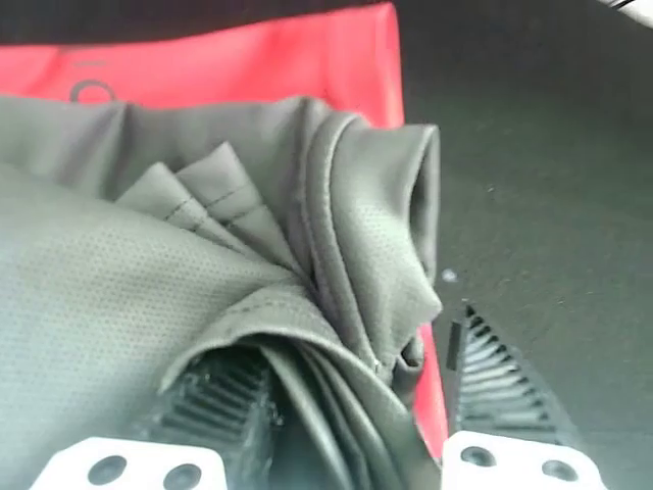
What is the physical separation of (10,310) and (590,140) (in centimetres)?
33.7

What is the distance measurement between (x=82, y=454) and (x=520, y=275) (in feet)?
0.83

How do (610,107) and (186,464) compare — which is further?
(610,107)

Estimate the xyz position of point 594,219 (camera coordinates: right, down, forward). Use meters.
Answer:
(0.171, -0.017, 0.313)

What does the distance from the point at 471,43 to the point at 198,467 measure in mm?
278

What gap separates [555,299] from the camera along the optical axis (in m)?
0.29

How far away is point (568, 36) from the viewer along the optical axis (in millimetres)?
319

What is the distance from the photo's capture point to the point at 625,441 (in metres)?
0.31

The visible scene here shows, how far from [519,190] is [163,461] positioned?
26.2cm

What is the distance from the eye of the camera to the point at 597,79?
328mm

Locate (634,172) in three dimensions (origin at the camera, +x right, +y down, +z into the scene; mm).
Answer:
(213, -53, 336)

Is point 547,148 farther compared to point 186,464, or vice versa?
point 547,148

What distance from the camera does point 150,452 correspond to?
79 millimetres

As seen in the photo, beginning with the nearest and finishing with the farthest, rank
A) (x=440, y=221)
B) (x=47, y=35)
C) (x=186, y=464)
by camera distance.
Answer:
(x=186, y=464), (x=47, y=35), (x=440, y=221)

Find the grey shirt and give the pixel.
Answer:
[154, 277]

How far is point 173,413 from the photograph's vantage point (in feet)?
0.30

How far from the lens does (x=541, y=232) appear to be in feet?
0.96

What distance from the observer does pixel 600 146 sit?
0.32 metres

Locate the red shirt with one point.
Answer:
[236,66]
